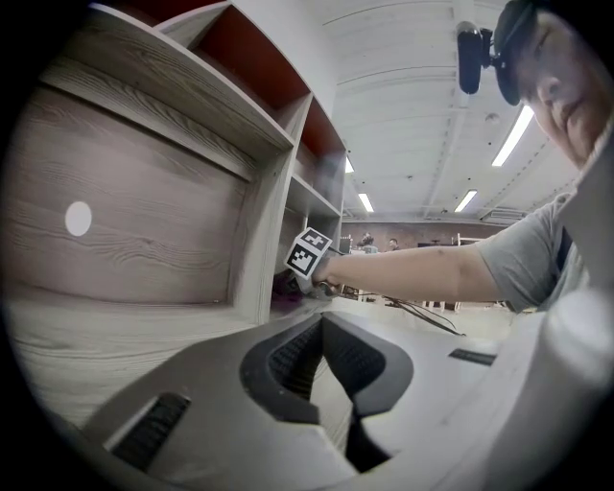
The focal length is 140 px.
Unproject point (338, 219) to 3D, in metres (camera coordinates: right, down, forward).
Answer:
(0.078, -0.073, 0.466)

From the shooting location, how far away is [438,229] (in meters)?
3.928

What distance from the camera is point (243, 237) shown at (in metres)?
0.277

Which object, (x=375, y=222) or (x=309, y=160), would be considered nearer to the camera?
(x=309, y=160)

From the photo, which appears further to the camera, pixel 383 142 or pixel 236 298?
pixel 383 142

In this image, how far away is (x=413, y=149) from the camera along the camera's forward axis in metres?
2.138

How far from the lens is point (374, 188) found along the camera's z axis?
3651mm

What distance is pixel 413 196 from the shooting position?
358.6cm

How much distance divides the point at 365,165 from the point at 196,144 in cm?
337.9

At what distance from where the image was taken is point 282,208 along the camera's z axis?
241 millimetres

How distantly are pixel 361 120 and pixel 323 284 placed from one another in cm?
260.9

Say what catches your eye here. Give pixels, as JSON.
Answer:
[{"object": "white ceiling", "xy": [403, 85]}]

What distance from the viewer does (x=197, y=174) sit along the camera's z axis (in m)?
0.211

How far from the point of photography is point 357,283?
27.6 cm

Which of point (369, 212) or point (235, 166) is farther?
point (369, 212)

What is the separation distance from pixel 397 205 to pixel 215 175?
508.1 cm

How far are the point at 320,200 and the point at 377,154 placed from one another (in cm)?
299.1

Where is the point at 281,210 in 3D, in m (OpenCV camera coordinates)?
(-0.056, -0.053, 0.241)
